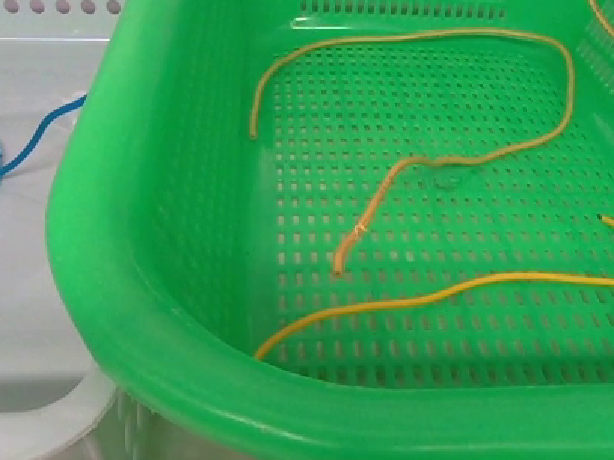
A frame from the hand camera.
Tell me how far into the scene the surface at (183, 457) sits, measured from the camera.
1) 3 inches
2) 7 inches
2
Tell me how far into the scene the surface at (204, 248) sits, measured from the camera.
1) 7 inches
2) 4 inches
1
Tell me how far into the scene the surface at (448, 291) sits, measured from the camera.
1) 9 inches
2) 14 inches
1
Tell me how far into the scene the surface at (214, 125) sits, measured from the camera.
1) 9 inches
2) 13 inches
1
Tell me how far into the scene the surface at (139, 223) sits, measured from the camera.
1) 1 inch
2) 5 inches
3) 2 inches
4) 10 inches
2
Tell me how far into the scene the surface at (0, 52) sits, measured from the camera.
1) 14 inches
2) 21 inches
1
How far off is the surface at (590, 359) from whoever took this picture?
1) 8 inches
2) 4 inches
1
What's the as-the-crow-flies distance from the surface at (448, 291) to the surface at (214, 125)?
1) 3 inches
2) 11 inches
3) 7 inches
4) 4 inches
4
